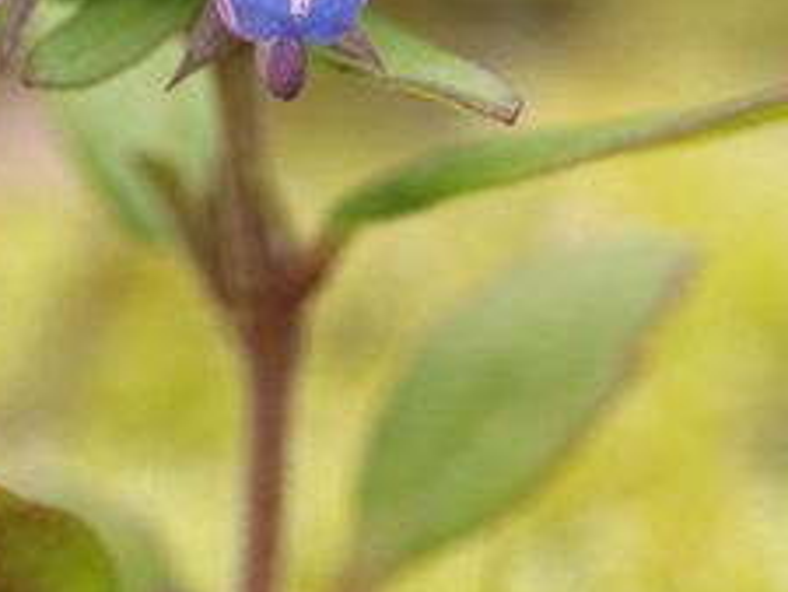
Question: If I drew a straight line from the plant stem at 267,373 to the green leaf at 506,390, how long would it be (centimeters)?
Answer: It comes to 1.5 cm.

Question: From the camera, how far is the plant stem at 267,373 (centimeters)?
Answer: 15.2 cm.

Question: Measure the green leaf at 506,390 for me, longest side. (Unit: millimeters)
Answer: It's about 19 mm long.

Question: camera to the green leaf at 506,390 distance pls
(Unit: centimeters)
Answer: 16.2 cm from the camera.

